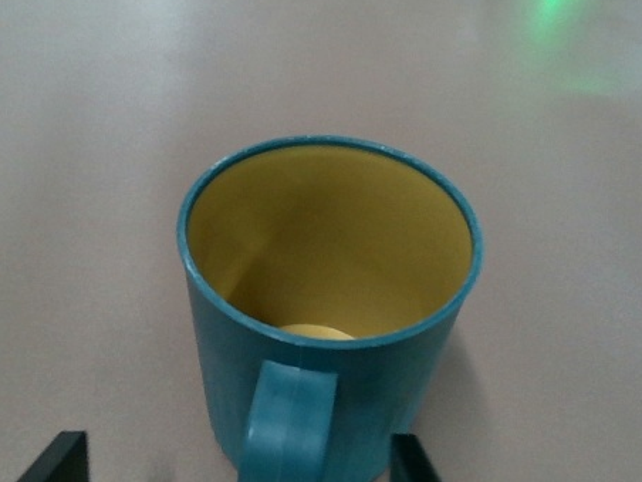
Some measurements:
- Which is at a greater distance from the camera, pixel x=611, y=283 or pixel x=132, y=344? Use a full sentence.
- In terms of distance to the camera, between pixel x=611, y=283 and pixel x=132, y=344 the larger belongs to pixel x=611, y=283.
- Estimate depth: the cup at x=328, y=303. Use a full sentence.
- The camera sees the cup at x=328, y=303 at a depth of 21.7 centimeters.
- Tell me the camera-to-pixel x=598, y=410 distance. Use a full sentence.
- The estimated depth of pixel x=598, y=410 from the camera is 21.9 centimeters.
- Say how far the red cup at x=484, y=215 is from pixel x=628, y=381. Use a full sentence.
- I don't see a red cup.
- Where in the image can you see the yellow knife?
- I can't answer that: there isn't a yellow knife in the photo.
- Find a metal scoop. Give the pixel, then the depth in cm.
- I'd need a view that shows the metal scoop, and this one doesn't.
